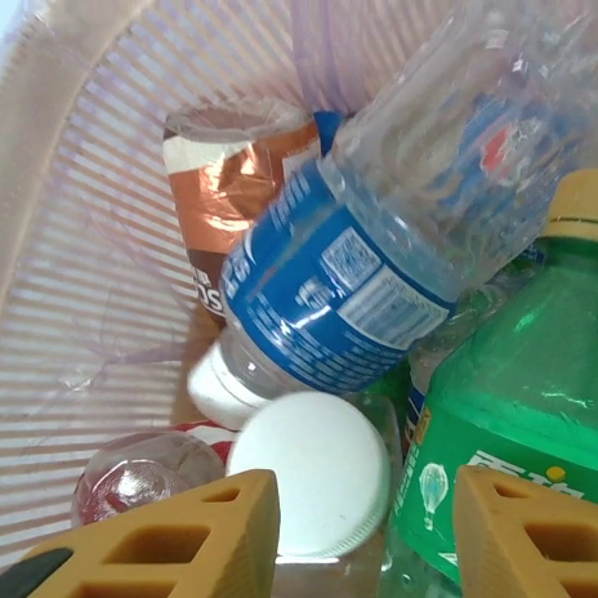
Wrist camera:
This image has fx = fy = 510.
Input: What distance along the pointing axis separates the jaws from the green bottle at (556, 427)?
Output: It's 1.0 cm.
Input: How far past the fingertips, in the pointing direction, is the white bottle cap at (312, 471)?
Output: Still 2.6 cm.
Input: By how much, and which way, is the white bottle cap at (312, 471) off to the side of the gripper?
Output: Approximately 1.3 cm to the left.
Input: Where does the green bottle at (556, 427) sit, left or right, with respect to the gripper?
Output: Hmm, right.
